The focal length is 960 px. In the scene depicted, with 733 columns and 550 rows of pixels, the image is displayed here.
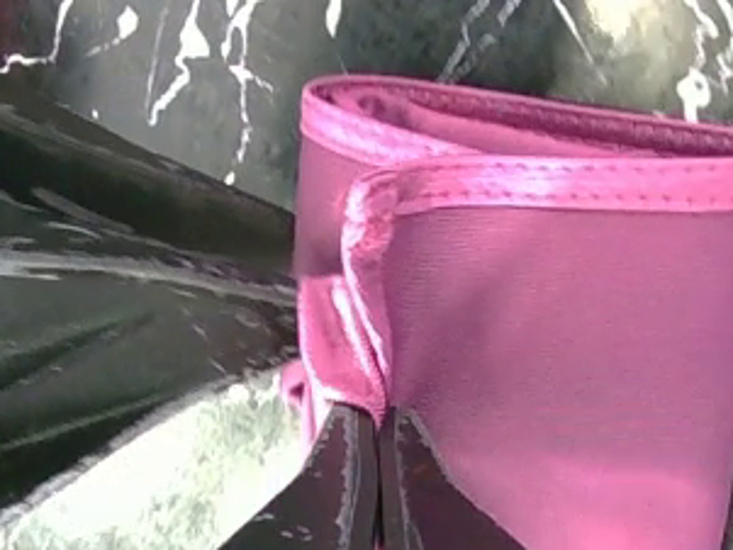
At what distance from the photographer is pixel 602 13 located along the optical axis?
0.536 feet

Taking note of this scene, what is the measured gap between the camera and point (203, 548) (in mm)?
260

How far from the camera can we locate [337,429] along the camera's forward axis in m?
0.13

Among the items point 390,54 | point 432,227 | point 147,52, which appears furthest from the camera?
point 147,52

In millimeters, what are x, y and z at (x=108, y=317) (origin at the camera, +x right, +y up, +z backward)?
(-40, -7, -150)

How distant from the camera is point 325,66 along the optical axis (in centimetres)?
19.8

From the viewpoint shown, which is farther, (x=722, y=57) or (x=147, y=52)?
(x=147, y=52)

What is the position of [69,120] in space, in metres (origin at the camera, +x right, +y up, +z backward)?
(-0.050, 0.026, -0.163)

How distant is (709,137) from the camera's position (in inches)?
6.02

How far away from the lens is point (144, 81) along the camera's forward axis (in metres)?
0.23

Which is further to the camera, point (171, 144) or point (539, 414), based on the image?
point (171, 144)

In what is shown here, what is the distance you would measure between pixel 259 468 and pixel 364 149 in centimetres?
11.0

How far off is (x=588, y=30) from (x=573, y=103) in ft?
0.04

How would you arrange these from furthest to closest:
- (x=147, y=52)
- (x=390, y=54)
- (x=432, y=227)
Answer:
(x=147, y=52) > (x=390, y=54) > (x=432, y=227)

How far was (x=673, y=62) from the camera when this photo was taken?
159 millimetres

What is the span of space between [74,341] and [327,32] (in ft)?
0.28

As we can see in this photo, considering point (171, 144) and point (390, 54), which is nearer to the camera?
point (390, 54)

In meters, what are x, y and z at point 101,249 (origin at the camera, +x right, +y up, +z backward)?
(-0.039, 0.004, -0.141)

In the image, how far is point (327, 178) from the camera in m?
0.16

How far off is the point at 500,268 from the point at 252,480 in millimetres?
122

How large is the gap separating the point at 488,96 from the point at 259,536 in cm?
10.1

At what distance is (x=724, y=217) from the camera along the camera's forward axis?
141 mm

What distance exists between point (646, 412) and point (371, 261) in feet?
0.18
